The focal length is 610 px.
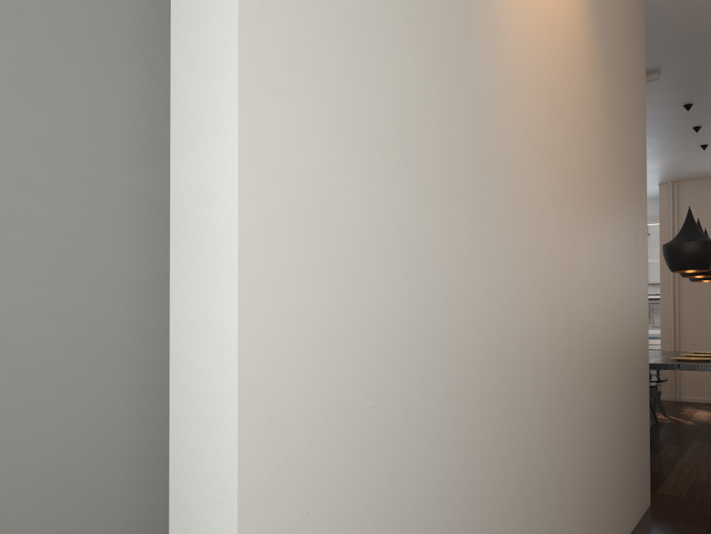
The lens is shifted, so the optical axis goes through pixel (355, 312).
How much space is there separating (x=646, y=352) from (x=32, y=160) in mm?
2984

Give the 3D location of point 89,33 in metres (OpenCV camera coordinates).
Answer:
(-0.75, -0.78, 1.72)

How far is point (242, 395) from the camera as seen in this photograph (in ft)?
2.62

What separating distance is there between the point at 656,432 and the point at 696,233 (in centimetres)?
181

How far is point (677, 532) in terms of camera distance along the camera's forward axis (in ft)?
9.49

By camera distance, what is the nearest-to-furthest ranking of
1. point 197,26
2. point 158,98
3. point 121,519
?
point 197,26 < point 121,519 < point 158,98

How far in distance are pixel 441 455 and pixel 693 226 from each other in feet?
15.3

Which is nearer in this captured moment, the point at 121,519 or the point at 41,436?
the point at 41,436

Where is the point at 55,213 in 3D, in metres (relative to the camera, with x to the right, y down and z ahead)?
(-0.80, -0.27, 1.64)

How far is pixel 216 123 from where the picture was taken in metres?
0.82

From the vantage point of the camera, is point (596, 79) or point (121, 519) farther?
point (596, 79)

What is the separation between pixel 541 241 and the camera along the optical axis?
1826mm

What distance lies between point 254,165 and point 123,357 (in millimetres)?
1167

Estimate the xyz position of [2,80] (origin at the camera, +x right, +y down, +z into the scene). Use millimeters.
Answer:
(-878, -578, 1526)

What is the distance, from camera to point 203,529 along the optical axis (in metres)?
0.82

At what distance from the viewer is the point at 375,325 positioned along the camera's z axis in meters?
1.07

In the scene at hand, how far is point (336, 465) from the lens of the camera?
97cm

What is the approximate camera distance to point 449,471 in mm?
1297

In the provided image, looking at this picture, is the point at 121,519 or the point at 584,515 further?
the point at 584,515

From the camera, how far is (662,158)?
671cm

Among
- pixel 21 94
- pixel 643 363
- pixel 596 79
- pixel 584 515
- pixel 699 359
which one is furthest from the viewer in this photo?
pixel 699 359

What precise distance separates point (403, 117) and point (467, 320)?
1.56 ft

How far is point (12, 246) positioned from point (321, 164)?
1.01 m
